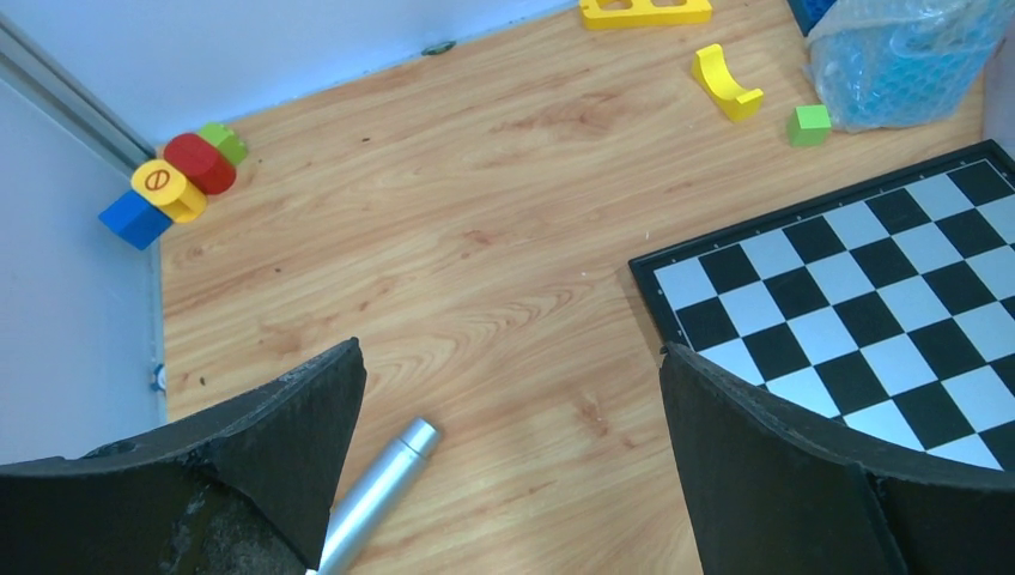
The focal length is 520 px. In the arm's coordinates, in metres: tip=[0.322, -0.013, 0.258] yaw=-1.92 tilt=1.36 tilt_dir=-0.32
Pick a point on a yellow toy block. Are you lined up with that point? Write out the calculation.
Yellow toy block: at (737, 101)
Going straight down, the gripper lands at: (562, 473)
Offset right in the picture ~ 0.168 m
Offset up in the picture ~ 0.308 m
Picture right, in the arm's axes = (cos(yaw), sin(yaw)) = (cos(-1.92), sin(-1.92)) = (-0.342, -0.940)
Picture up, in the arm's axes = (-sin(yaw), cos(yaw)) = (0.940, -0.342)
Move = offset right * picture right + offset up * picture up = 0.168 * (-0.342, -0.940) + 0.308 * (0.940, -0.342) = (0.232, -0.263) m
New position = tip + move = (0.322, -0.013) + (0.232, -0.263) = (0.554, -0.276) m
Length of the move = sqrt(0.232**2 + (-0.263)**2) = 0.351 m
Lined up (within 0.02 m)? 0.351 >= 0.02, so no
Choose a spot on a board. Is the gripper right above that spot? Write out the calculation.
Board: at (844, 298)
Going straight down, the gripper lands at: (562, 473)
Offset right in the picture ~ 0.210 m
Offset up in the picture ~ 0.115 m
Picture right, in the arm's axes = (cos(yaw), sin(yaw)) = (cos(-1.92), sin(-1.92)) = (-0.342, -0.940)
Picture up, in the arm's axes = (-sin(yaw), cos(yaw)) = (0.940, -0.342)
Move = offset right * picture right + offset up * picture up = 0.210 * (-0.342, -0.940) + 0.115 * (0.940, -0.342) = (0.036, -0.237) m
New position = tip + move = (0.322, -0.013) + (0.036, -0.237) = (0.358, -0.250) m
Length of the move = sqrt(0.036**2 + (-0.237)**2) = 0.240 m
Lined up (within 0.02 m)? 0.240 >= 0.02, so no
